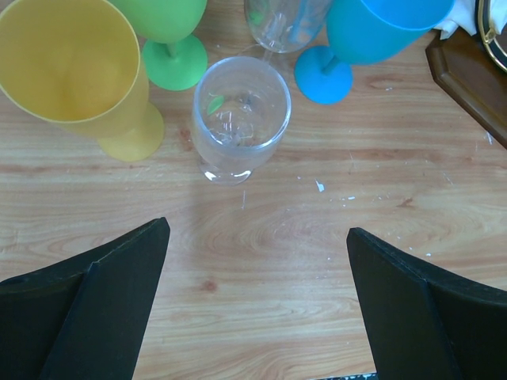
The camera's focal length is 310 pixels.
the yellow goblet at (x=73, y=70) is the destination; in depth from the camera, the white cloth at (x=462, y=16) goes closer
depth from camera, the blue cup at (x=368, y=31) vs the green goblet at (x=175, y=55): closer
In the frame, the green goblet at (x=175, y=55) relative to the white cloth at (x=462, y=16) is on the left.
The yellow goblet at (x=73, y=70) is out of line with the gripper, and to fix that it must be moved in the image to the right.
As viewed by the camera, the blue cup at (x=368, y=31) sits, relative to the gripper fingers, on the right.
